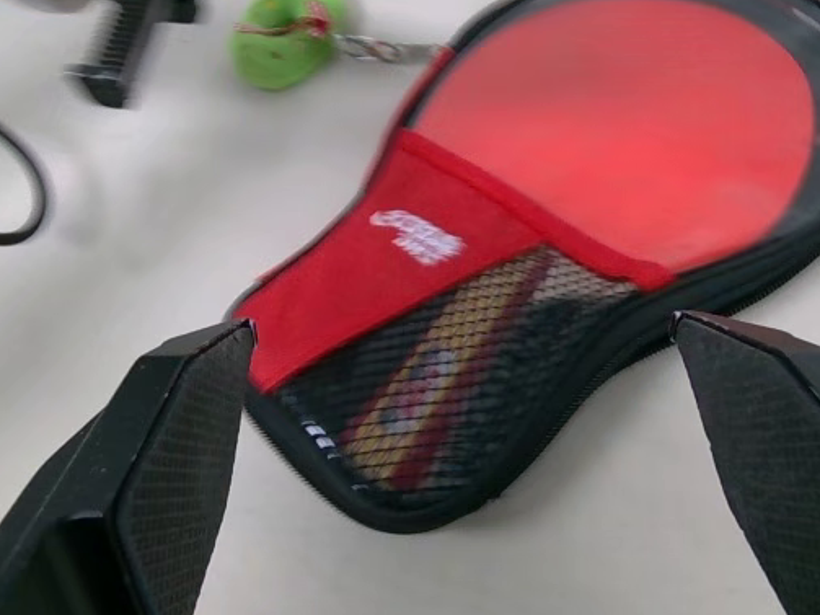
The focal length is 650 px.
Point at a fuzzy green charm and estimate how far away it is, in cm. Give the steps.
Location: (281, 41)
Endpoints: (250, 4), (330, 58)
Apparent size = √((330 − 250)² + (58 − 4)²) = 97 px
Real size ≈ 5.1 cm
Depth = focal length × real size / apparent size = 650 × 5.1 / 97 = 34.2 cm
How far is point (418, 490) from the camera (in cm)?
20.3
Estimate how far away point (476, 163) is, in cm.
25.8
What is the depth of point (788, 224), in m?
0.21
